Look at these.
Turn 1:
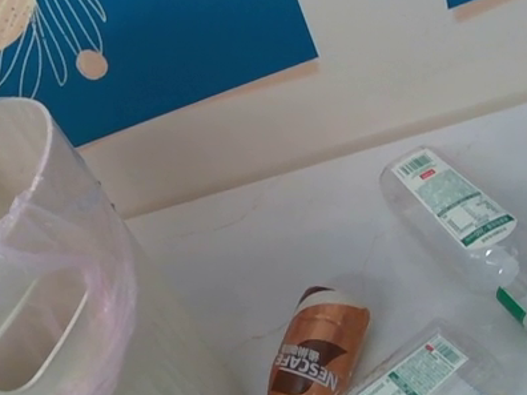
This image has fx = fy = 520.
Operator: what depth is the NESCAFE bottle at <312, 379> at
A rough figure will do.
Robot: Relative to the camera, the NESCAFE bottle at <312, 379> sits at a depth of 38 centimeters.
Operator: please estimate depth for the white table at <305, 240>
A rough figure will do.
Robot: From the viewpoint of this photo, the white table at <305, 240> is 56 centimeters away.
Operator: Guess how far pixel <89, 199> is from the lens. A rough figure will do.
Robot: The z-distance from the camera to pixel <89, 199> is 24 centimeters.
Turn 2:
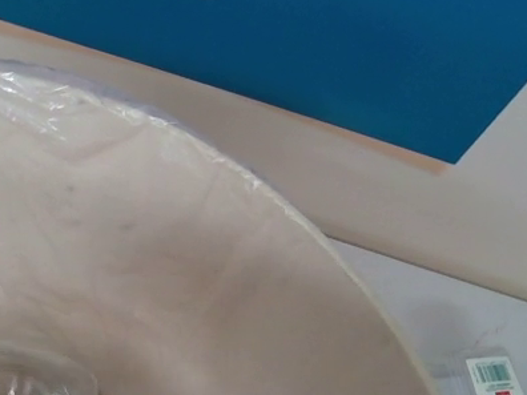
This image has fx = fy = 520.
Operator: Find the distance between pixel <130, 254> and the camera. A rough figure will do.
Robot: In camera coordinates, pixel <130, 254> has a depth of 19 centimeters.
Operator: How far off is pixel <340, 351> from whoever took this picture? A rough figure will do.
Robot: The z-distance from the camera to pixel <340, 351> is 15 centimeters.
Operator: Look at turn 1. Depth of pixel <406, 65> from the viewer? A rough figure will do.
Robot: Judging by eye, pixel <406, 65> is 56 centimeters from the camera.
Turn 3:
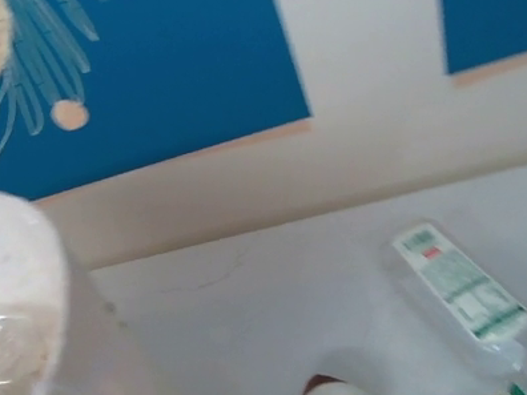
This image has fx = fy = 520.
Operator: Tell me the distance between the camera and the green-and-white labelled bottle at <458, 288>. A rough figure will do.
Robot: From where the picture was taken, the green-and-white labelled bottle at <458, 288> is about 42 centimeters away.
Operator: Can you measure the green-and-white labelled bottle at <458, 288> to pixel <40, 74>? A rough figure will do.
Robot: The actual distance between the green-and-white labelled bottle at <458, 288> and pixel <40, 74> is close to 41 centimeters.
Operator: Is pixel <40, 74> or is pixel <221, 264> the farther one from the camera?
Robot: Out of pixel <40, 74> and pixel <221, 264>, the one further from the camera is pixel <221, 264>.
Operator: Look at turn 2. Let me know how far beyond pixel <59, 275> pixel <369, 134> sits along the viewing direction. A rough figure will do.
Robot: The additional distance from the camera to pixel <369, 134>, beyond pixel <59, 275>, is 22 centimeters.
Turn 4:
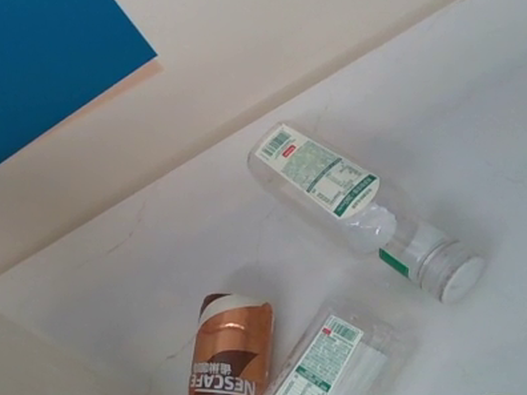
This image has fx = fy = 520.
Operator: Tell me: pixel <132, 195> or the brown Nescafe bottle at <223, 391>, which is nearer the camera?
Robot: Looking at pixel <132, 195> and the brown Nescafe bottle at <223, 391>, the camera sits closer to the brown Nescafe bottle at <223, 391>.
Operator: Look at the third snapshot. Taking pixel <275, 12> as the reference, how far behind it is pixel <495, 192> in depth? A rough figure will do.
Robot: Pixel <495, 192> sits deeper in the scene than pixel <275, 12>, by 10 centimeters.
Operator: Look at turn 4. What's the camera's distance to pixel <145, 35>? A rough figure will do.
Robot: In camera coordinates, pixel <145, 35> has a depth of 50 centimeters.
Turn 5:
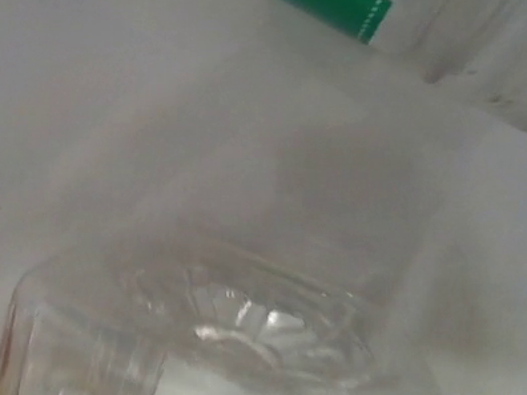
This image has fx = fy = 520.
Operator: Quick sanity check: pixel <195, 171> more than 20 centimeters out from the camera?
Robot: Nope.
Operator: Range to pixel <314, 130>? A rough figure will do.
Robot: Seen from the camera, pixel <314, 130> lies at a depth of 11 centimeters.
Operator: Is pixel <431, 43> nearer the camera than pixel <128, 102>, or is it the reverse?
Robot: Between pixel <431, 43> and pixel <128, 102>, the lens is nearest to pixel <431, 43>.
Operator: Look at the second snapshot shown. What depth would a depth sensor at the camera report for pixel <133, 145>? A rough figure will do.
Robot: The z-distance from the camera to pixel <133, 145> is 16 centimeters.
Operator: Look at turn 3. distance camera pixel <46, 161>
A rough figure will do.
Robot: Pixel <46, 161> sits 55 centimeters from the camera.
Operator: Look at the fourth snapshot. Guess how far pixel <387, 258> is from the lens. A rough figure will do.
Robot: Judging by eye, pixel <387, 258> is 39 centimeters from the camera.
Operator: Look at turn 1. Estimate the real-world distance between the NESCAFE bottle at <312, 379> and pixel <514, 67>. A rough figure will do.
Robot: The NESCAFE bottle at <312, 379> and pixel <514, 67> are 38 centimeters apart.
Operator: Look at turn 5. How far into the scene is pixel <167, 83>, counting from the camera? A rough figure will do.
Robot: The distance from the camera to pixel <167, 83> comes out to 11 centimeters.
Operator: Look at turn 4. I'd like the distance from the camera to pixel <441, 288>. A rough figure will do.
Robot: Pixel <441, 288> is at a depth of 36 centimeters.
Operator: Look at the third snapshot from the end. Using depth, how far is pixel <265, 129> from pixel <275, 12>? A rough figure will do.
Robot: The real-world distance between pixel <265, 129> and pixel <275, 12> is approximately 12 centimeters.
